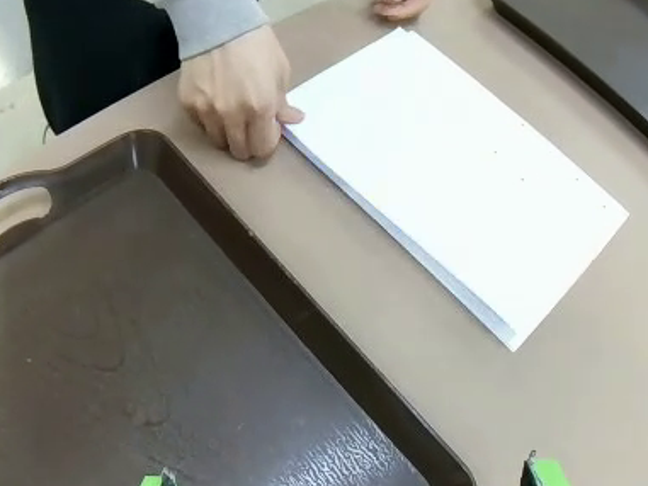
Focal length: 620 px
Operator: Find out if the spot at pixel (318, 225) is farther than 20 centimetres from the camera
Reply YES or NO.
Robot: YES
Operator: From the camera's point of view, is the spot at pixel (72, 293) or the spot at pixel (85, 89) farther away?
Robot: spot at pixel (85, 89)
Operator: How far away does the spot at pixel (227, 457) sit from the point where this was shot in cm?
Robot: 38.4
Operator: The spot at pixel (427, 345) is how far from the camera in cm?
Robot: 45.3
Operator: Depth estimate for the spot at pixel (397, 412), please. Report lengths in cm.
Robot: 40.1
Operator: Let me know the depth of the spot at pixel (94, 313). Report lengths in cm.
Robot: 41.9
